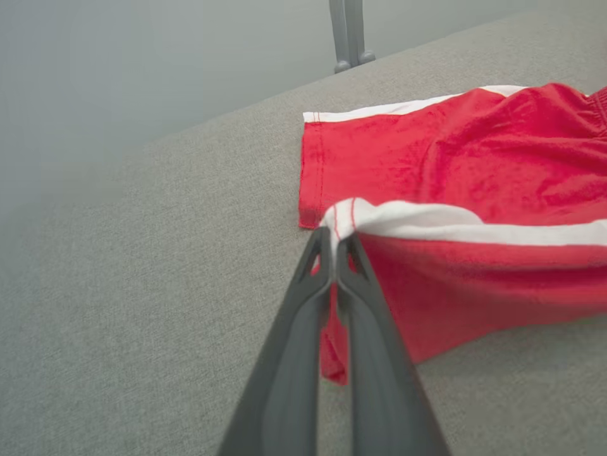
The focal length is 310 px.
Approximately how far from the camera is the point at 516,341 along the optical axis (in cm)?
18.3

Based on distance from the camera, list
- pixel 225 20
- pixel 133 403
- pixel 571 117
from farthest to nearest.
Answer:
pixel 225 20, pixel 571 117, pixel 133 403

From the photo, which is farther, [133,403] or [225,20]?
[225,20]

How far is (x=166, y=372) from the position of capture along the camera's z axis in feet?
0.71

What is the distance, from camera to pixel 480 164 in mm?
250

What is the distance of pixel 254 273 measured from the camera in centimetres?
24.3

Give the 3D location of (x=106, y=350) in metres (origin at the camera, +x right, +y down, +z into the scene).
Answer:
(-0.145, 0.090, 0.234)

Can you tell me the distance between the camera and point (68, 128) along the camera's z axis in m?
0.61

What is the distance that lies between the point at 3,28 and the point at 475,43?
709mm

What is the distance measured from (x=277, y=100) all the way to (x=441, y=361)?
355mm

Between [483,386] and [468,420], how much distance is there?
0.070 feet

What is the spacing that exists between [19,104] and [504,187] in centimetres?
76.1

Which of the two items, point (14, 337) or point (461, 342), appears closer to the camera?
point (461, 342)

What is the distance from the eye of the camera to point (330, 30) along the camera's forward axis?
635 millimetres

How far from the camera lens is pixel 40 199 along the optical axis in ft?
1.27

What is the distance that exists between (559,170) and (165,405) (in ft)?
1.11

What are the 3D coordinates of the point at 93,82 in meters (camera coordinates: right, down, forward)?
(-0.382, -0.265, 0.564)

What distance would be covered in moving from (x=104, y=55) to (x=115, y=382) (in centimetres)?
56.3

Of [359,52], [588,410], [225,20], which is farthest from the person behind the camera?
[359,52]

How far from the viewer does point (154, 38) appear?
0.55 m

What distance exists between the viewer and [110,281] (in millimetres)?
271

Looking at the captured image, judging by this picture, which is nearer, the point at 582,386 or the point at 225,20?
the point at 582,386

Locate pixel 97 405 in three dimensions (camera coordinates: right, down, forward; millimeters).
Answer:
(-139, 119, 214)
